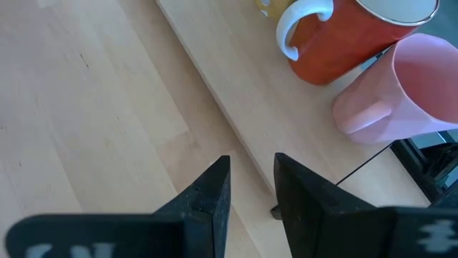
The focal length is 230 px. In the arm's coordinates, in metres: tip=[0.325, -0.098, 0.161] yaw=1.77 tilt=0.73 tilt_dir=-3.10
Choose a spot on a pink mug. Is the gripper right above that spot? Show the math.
Pink mug: pixel (396, 104)
Where the gripper would land: (217, 198)
Offset right in the picture ≈ 0.138 m
Offset up in the picture ≈ 0.065 m
Picture right, in the arm's axes = (cos(yaw), sin(yaw)) = (cos(1.77), sin(1.77)) = (-0.198, 0.980)
Picture up, in the arm's axes = (-sin(yaw), cos(yaw)) = (-0.980, -0.198)
Move = offset right × picture right + offset up × picture up = 0.138 × (-0.198, 0.980) + 0.065 × (-0.980, -0.198) = (-0.091, 0.122) m
Goal = tip + move = (0.325, -0.098) + (-0.091, 0.122) = (0.234, 0.024) m
Distance to move = √((-0.091)² + 0.122²) = 0.152 m
Lined up (within 0.02 m)? 0.152 ≥ 0.02, so no
